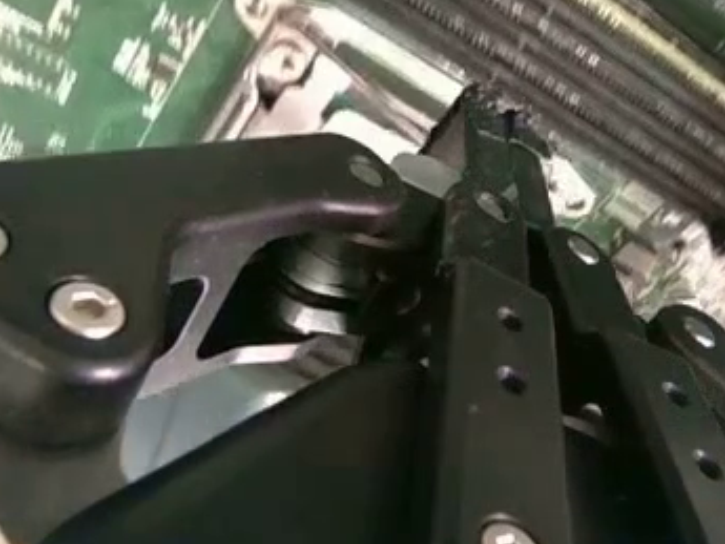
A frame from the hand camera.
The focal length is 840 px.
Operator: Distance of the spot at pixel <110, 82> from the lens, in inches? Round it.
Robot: 8 in.
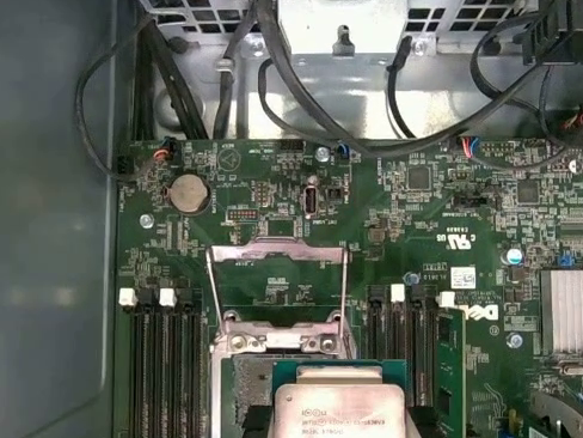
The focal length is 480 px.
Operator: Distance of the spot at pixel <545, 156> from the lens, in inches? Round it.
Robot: 10 in.
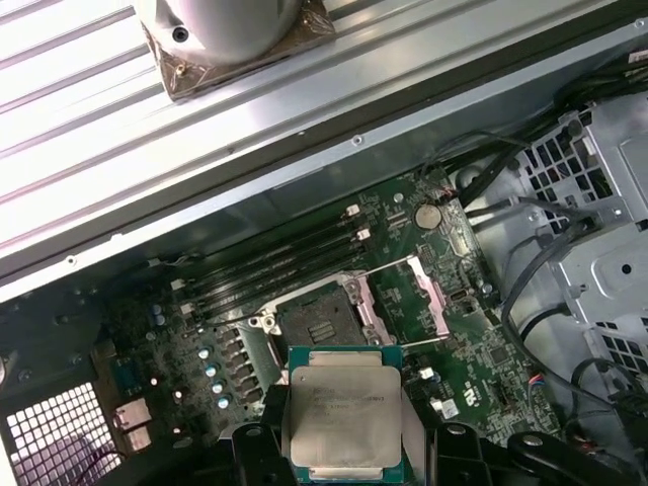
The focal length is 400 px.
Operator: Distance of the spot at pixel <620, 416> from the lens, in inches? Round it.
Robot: 10 in.
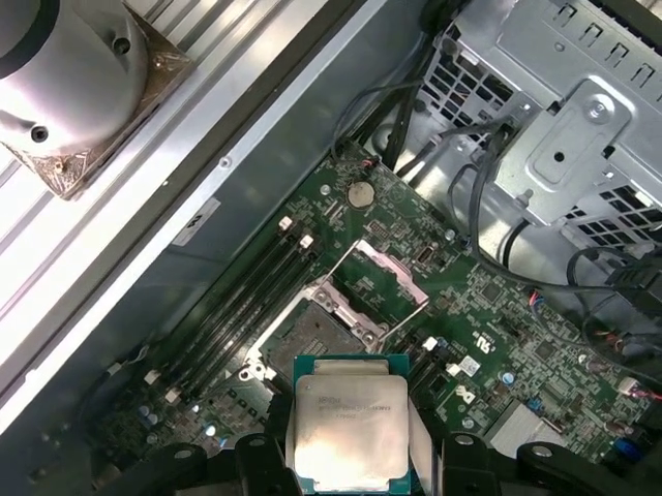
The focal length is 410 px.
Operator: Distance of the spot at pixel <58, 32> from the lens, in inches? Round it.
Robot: 10 in.
